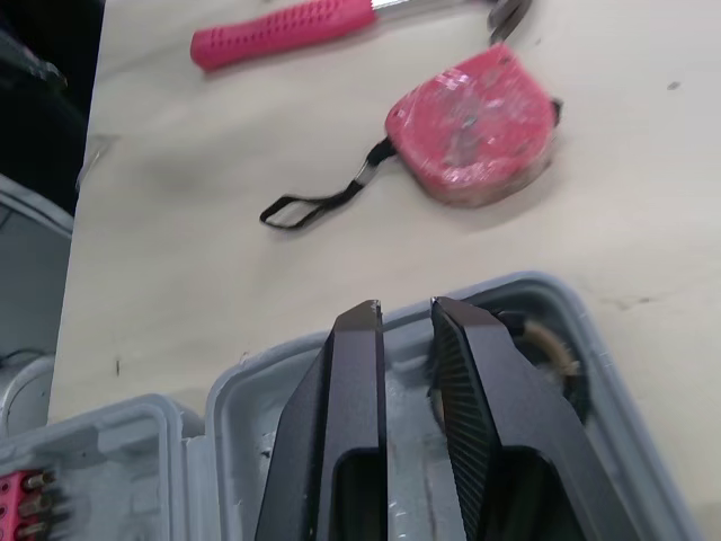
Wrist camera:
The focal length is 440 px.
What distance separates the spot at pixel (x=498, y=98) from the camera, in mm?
165 millimetres
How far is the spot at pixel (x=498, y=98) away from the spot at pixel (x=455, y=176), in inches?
1.5 inches
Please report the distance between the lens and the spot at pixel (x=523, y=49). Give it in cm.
19.7 centimetres
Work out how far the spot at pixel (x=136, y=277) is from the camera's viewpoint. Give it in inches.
7.9 inches
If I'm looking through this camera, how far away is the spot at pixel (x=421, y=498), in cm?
12.5 centimetres
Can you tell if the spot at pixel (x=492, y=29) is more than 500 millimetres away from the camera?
no
